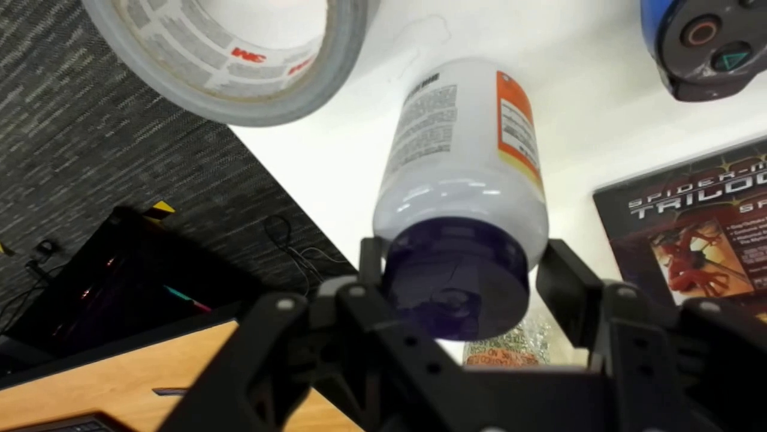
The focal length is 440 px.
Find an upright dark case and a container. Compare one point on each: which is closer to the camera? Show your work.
Upright dark case: pixel (659, 228), depth ≈ 21.0 cm
Container: pixel (467, 138), depth ≈ 15.2 cm
Comparison: 15.2 < 21.0
Answer: container
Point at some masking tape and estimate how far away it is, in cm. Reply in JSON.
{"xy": [240, 114], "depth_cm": 18.3}
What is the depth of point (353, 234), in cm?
28.4
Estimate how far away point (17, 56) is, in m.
1.128
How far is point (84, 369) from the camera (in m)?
0.595
